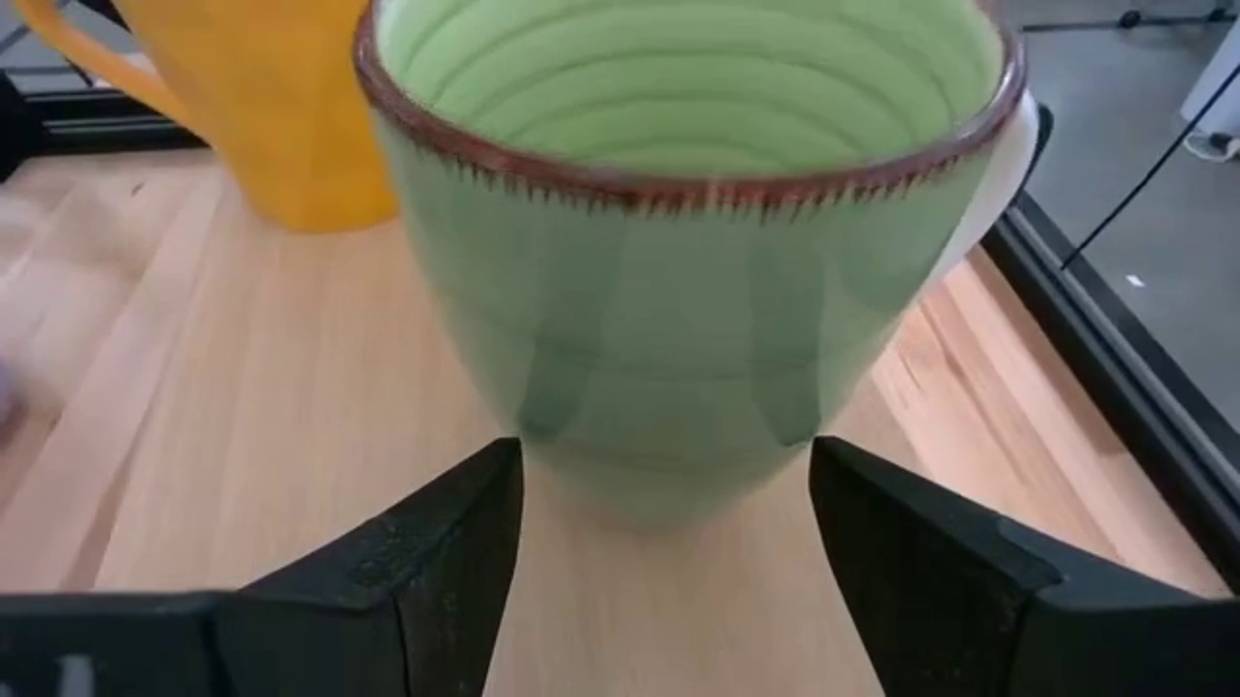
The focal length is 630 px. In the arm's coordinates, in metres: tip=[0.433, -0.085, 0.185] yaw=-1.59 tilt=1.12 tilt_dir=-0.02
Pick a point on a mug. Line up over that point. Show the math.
Mug: pixel (690, 231)
Going straight down, the gripper lands at: (672, 484)
Error right in the picture ≈ -0.003 m
Error up in the picture ≈ -0.010 m (measured in the arm's xy plane; from this camera angle, the point appears above the landing spot)
Picture right, in the arm's axes = (cos(yaw), sin(yaw)) = (cos(-1.59), sin(-1.59)) = (-0.019, -1.000)
Picture up, in the arm's axes = (-sin(yaw), cos(yaw)) = (1.000, -0.019)
Move = error right * picture right + error up * picture up = -0.003 * (-0.019, -1.000) + (-0.010) * (1.000, -0.019) = (-0.010, 0.003) m
Target = tip + move = (0.433, -0.085) + (-0.010, 0.003) = (0.423, -0.082) m
Length of the move = sqrt((-0.010)^2 + 0.003^2) = 0.010 m
Lined up to begin with (within 0.02 m)? 0.010 < 0.02, so yes
